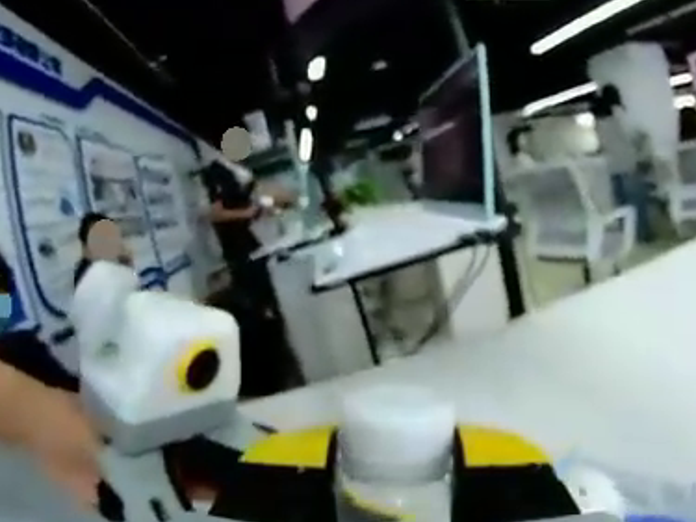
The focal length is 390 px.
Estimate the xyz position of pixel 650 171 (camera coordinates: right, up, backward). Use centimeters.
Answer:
(259.5, 77.6, -260.5)

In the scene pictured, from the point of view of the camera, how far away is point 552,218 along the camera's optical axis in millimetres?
1871

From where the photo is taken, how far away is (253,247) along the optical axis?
2.232 meters

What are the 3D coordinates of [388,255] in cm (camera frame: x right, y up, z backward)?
(5.4, 0.7, -51.7)

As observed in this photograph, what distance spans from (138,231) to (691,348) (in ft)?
11.091

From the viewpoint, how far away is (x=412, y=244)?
21.04 inches

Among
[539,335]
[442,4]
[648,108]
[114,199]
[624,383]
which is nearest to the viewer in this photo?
[624,383]

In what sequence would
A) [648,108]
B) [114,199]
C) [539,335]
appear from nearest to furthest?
1. [539,335]
2. [114,199]
3. [648,108]

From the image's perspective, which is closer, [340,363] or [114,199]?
[340,363]

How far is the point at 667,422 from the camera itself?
225 mm

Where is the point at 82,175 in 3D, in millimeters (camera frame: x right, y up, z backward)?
(-1770, 543, -2125)

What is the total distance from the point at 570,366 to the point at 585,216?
5.304 feet

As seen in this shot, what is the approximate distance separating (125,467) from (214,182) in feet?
7.450

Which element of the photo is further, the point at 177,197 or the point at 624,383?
the point at 177,197

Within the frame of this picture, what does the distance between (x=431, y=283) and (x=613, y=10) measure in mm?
3991

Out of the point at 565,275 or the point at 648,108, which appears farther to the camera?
the point at 648,108

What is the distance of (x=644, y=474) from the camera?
179 millimetres

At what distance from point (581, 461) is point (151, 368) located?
0.296m

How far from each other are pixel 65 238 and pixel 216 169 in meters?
1.007

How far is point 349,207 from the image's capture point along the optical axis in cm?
298.1

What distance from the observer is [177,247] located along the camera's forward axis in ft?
12.525

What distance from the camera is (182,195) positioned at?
4.324 m

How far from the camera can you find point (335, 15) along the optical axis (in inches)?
25.02
